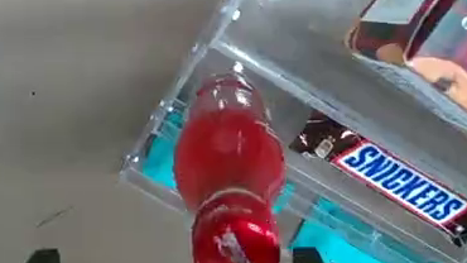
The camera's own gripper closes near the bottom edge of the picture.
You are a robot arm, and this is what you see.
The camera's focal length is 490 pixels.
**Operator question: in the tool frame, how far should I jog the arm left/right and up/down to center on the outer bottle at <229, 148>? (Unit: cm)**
1.7 right / 2.5 up

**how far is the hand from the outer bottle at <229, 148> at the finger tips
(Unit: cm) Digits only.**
5.4

